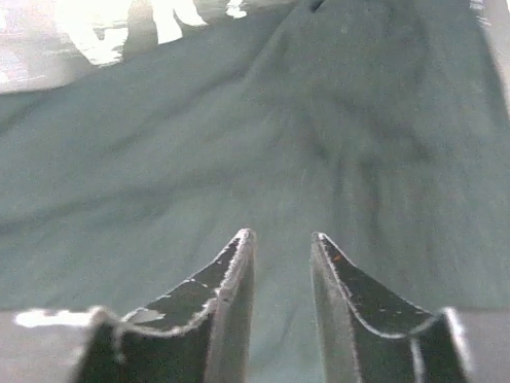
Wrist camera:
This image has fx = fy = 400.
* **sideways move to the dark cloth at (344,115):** Right: 0.04 meters
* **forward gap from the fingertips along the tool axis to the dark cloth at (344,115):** 0.12 meters
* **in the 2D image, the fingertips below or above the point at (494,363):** Above
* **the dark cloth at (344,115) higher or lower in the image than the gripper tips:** Higher
